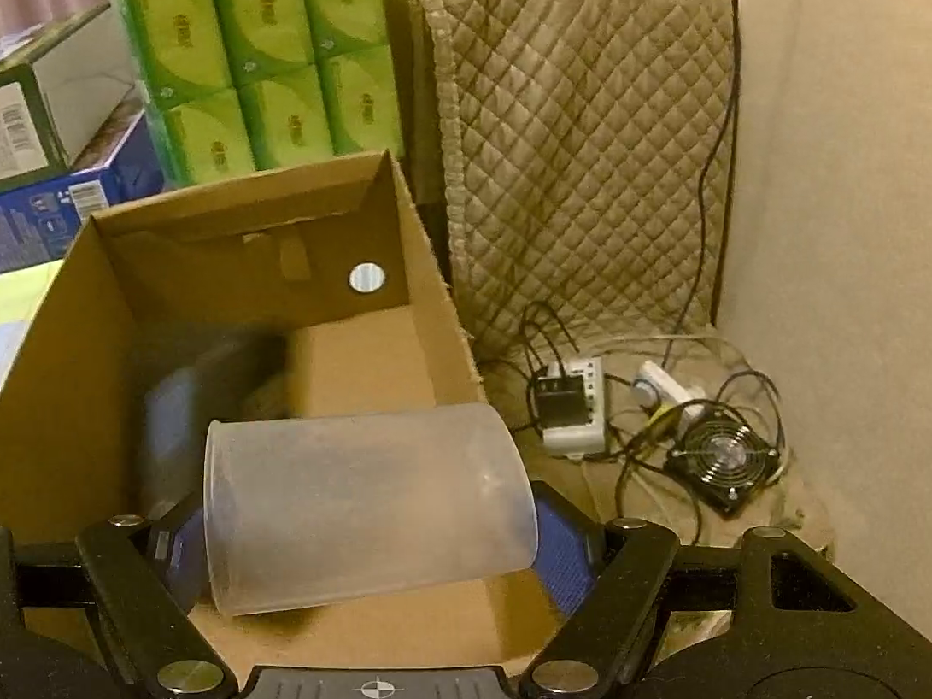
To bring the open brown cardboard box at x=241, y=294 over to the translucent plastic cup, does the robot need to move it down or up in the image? Down
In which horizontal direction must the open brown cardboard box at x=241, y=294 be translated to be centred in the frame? Right
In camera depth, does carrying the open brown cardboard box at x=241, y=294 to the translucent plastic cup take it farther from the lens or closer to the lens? Closer
